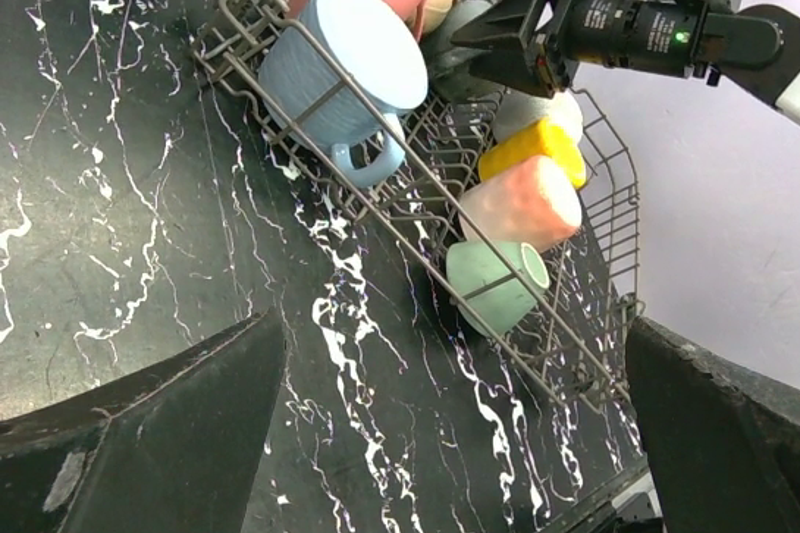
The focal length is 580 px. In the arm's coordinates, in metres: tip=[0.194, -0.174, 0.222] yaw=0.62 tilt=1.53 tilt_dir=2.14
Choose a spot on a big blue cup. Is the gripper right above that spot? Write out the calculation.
Big blue cup: at (357, 28)
Going straight down, the gripper lands at: (106, 471)
Error right in the image ≈ 0.024 m
Error up in the image ≈ 0.279 m
Image right, in the arm's axes = (cos(yaw), sin(yaw)) = (cos(0.62), sin(0.62)) = (0.814, 0.581)
Image up, in the arm's axes = (-sin(yaw), cos(yaw)) = (-0.581, 0.814)
Move = error right × image right + error up × image up = 0.024 × (0.814, 0.581) + 0.279 × (-0.581, 0.814) = (-0.143, 0.241) m
Goal = tip + move = (0.194, -0.174) + (-0.143, 0.241) = (0.051, 0.067) m
Length of the move = √((-0.143)² + 0.241²) = 0.280 m
Lined up (within 0.02 m)? 0.280 ≥ 0.02, so no
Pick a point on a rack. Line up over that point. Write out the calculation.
Rack: at (242, 25)
Going straight down, the gripper lands at: (106, 471)
Error right in the image ≈ -0.028 m, ignoring height (the point only appears right of the landing spot because of the viewpoint)
Error up in the image ≈ 0.282 m
Image right, in the arm's axes = (cos(yaw), sin(yaw)) = (cos(0.62), sin(0.62)) = (0.814, 0.581)
Image up, in the arm's axes = (-sin(yaw), cos(yaw)) = (-0.581, 0.814)
Move = error right × image right + error up × image up = -0.028 × (0.814, 0.581) + 0.282 × (-0.581, 0.814) = (-0.187, 0.213) m
Goal = tip + move = (0.194, -0.174) + (-0.187, 0.213) = (0.007, 0.039) m
Length of the move = √((-0.187)² + 0.213²) = 0.283 m
Lined up before the move (within 0.02 m)? 0.283 ≥ 0.02, so no
